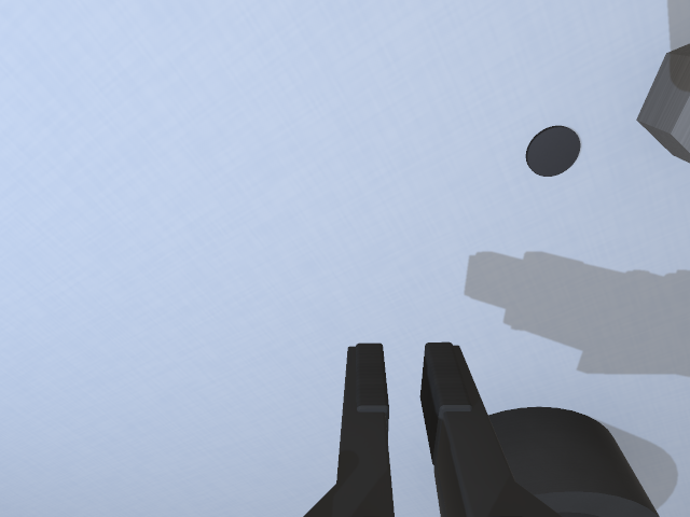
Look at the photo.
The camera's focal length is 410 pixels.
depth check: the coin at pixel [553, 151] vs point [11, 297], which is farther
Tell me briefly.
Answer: That would be point [11, 297].
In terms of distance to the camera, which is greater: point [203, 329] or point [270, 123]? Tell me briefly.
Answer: The farther one is point [203, 329].
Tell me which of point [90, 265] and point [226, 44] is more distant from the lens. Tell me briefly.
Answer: Point [90, 265] is further.
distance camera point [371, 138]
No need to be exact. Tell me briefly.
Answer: It's 16 cm away.
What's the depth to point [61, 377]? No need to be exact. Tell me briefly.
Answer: Looks like 24 cm.
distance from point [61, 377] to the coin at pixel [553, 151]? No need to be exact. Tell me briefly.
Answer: Estimated: 28 cm.
